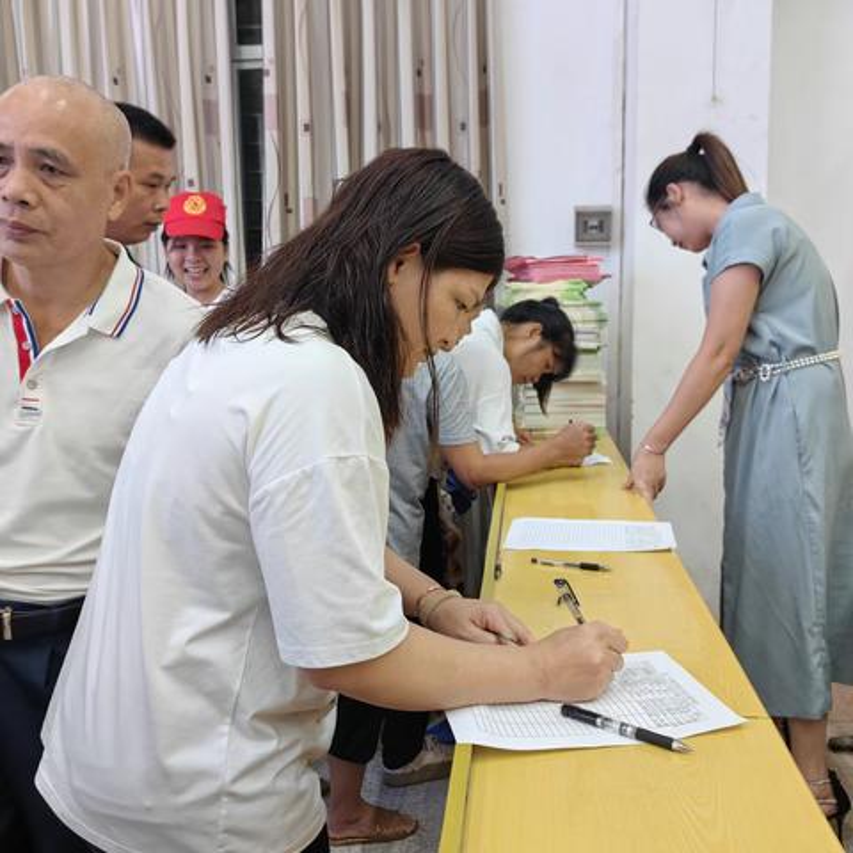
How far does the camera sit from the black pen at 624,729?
roughly 1.45 meters
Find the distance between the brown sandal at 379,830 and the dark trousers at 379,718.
roughly 0.21 meters
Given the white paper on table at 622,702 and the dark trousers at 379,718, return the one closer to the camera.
the white paper on table
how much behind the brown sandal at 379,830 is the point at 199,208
roughly 0.37 meters
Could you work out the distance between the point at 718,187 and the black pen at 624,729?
roughly 1.25 meters
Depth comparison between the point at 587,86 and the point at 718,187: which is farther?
the point at 587,86
